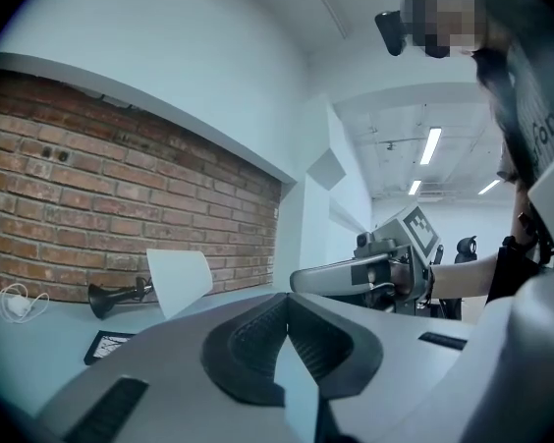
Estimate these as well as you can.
Am I right that the surface at (403, 140) is closer to the camera than the surface at (251, 276), or not? Format: JSON
Answer:
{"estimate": false}
Am I right that the surface at (224, 190) is closer to the camera than the surface at (323, 206), or not? Format: JSON
Answer:
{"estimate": true}
Am I right that the surface at (226, 257) is closer to the camera than the surface at (376, 161), or not? Format: JSON
Answer:
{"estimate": true}
What is the depth value of the surface at (322, 187), in inches? Format: JSON
Answer:
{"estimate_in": 43.2}
Based on this photo, what's the distance between the surface at (224, 190) and the surface at (226, 257), in inches? Format: JSON
Answer:
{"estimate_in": 12.7}
What distance separates the surface at (251, 276) from the surface at (323, 206), in inches? Format: JSON
Answer:
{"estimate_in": 28.5}
